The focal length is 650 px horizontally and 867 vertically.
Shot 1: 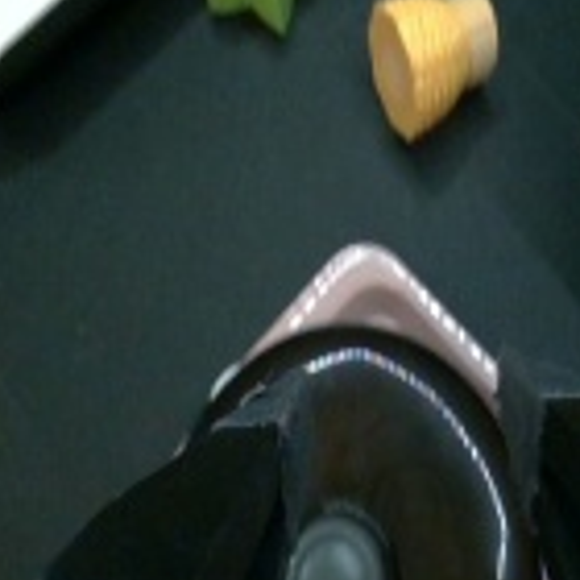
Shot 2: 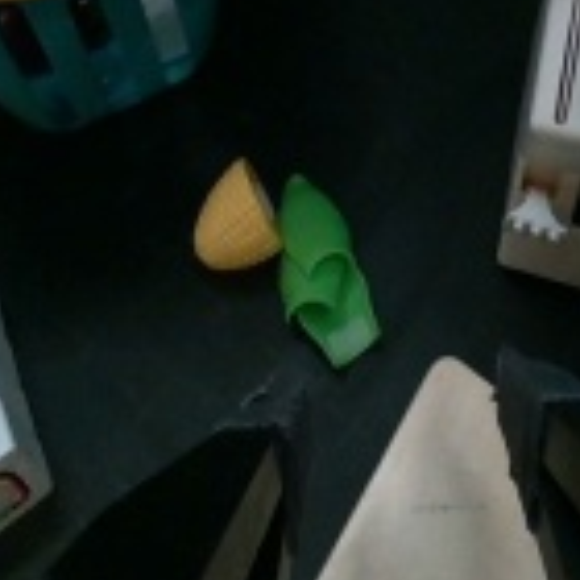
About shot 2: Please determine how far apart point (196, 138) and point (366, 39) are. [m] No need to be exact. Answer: 0.11 metres
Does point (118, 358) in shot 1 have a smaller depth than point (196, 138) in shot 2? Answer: yes
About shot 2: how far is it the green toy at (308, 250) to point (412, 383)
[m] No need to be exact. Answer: 0.07 metres
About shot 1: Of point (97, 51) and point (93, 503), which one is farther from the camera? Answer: point (97, 51)
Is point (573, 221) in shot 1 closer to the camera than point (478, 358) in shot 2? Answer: yes
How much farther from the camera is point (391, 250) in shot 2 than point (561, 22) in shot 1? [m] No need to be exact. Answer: 0.06 metres
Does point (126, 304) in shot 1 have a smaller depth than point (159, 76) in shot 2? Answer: yes
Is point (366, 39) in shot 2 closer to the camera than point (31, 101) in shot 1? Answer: no
